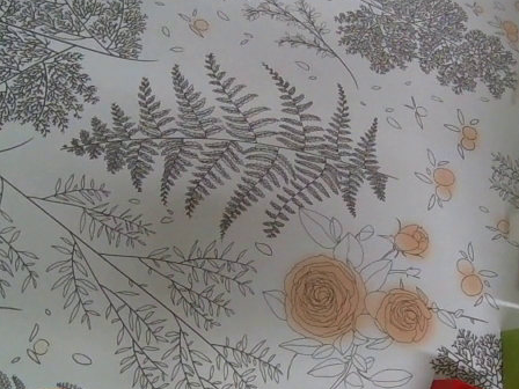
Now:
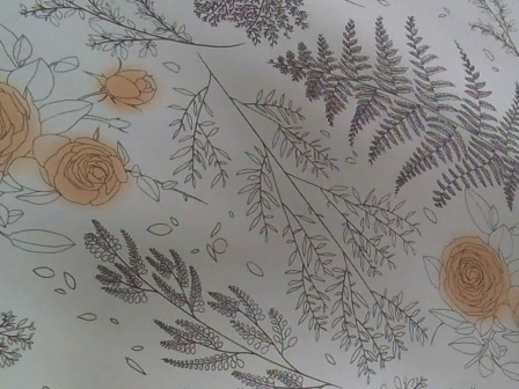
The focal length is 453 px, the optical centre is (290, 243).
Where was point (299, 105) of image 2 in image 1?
[102, 182]
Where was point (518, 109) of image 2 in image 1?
[345, 110]
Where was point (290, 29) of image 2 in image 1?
[79, 108]
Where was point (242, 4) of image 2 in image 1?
[24, 99]
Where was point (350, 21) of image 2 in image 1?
[143, 79]
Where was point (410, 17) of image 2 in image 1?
[209, 55]
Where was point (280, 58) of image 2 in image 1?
[74, 140]
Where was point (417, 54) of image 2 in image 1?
[223, 90]
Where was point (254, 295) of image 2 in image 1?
[85, 385]
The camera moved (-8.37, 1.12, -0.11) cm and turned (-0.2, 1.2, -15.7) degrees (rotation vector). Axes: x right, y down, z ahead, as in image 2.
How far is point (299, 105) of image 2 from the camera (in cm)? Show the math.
Same point in image 1: (102, 182)
Lens distortion: small
With the camera's turn undone = (102, 182) rotated by (0.2, -1.2, 15.7) degrees = (115, 130)
Parallax in x = 115 − 299 = -184 px
Pixels from centre = 115 − 290 = -175 px
Depth = (focal length × move right − pixels from centre × move ahead) ÷ parallax = (453 × (-8.37) − (-175) × (-0.11)) ÷ (-184) = (-3791.61 − 19.25) ÷ (-184) = -3810.86 ÷ (-184) = 20.7 cm
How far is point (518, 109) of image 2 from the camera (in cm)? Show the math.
Same point in image 1: (345, 110)
Lens distortion: small
With the camera's turn undone = (345, 110) rotated by (0.2, -1.2, 15.7) degrees = (370, 127)
Parallax in x = 370 − 518 = -148 px
Pixels from centre = 370 − 290 = 80 px
Depth = (focal length × move right − pixels from centre × move ahead) ÷ parallax = (453 × (-8.37) − 80 × (-0.11)) ÷ (-148) = (-3791.61 − (-8.8)) ÷ (-148) = -3782.81 ÷ (-148) = 25.6 cm
